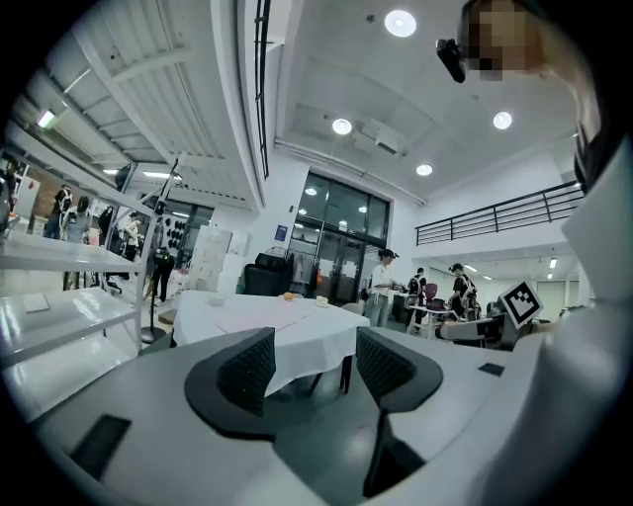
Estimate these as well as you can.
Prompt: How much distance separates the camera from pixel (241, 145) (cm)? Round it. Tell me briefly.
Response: The depth of pixel (241, 145) is 171cm.

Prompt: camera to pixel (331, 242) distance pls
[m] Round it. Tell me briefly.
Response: Measured from the camera, pixel (331, 242) is 5.11m away.

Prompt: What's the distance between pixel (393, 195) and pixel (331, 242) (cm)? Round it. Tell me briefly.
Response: The estimated distance from pixel (331, 242) to pixel (393, 195) is 335cm.

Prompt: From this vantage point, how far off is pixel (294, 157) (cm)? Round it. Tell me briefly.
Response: The estimated depth of pixel (294, 157) from the camera is 472cm.

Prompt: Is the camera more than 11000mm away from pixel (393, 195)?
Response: Nope.

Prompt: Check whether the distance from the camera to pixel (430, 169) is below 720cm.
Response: Yep.

